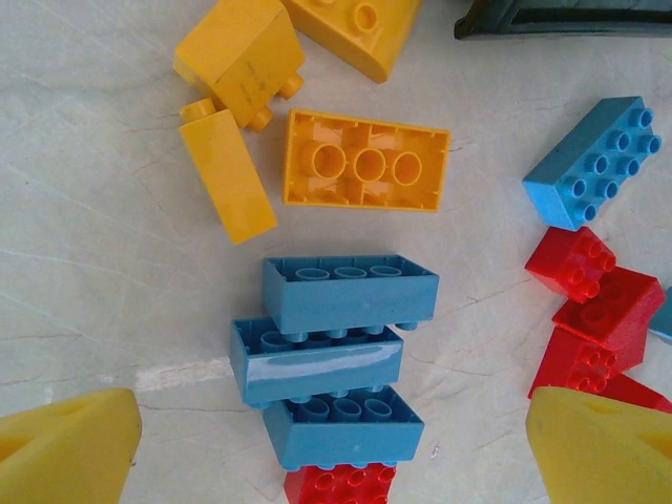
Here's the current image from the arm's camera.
> If the robot finishes with the blue brick at x=594, y=160 and moves on to the red brick at x=342, y=485, is its sideways motion in the image to the right or left?
[A] right
[B] left
[B]
> Would at least one of these be false in the camera view: 'the blue brick at x=594, y=160 is left of the gripper', 'the gripper is right of the blue brick at x=594, y=160'?
[A] no
[B] yes
[B]
> If the image is revealed gradually from the bottom up, which of the red brick at x=342, y=485 or the blue brick at x=594, y=160 appears last?
[A] the red brick
[B] the blue brick
[B]
